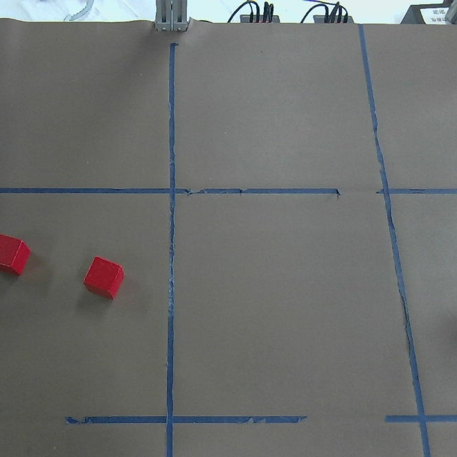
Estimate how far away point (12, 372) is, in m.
0.78
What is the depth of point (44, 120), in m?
0.95
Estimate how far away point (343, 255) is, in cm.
85.7
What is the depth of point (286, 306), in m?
0.82
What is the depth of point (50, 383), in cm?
77.6
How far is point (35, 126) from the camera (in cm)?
94.4
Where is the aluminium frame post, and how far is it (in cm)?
(171, 15), 98.9 cm
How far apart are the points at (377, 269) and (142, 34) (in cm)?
67.4
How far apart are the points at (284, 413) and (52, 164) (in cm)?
60.8
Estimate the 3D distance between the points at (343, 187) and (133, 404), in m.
0.54
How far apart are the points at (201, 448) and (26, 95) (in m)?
0.74
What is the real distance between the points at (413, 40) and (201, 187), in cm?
57.6
